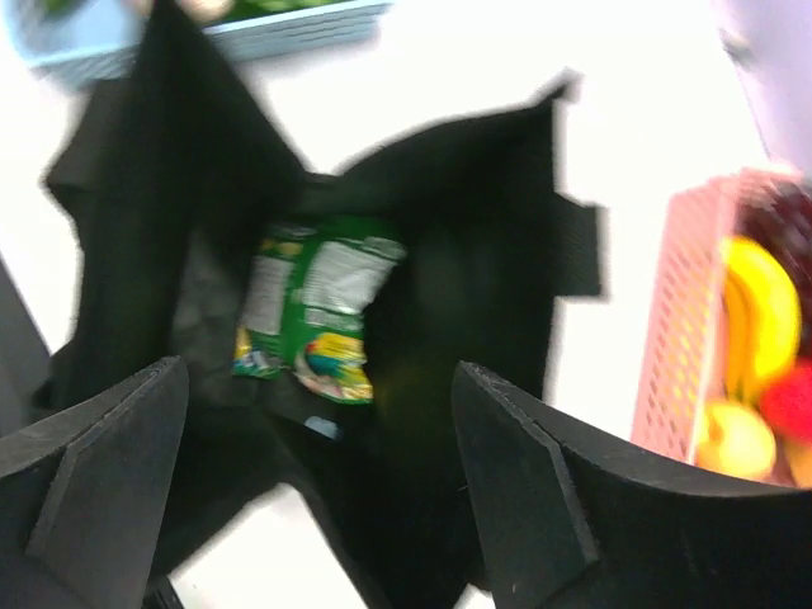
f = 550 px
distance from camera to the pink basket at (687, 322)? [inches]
19.1 in.
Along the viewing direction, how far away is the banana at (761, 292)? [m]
The camera is 0.484 m from the banana at (761, 292).
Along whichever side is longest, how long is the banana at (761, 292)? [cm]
12.7 cm.
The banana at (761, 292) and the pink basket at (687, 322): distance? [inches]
My estimate is 2.8 in.
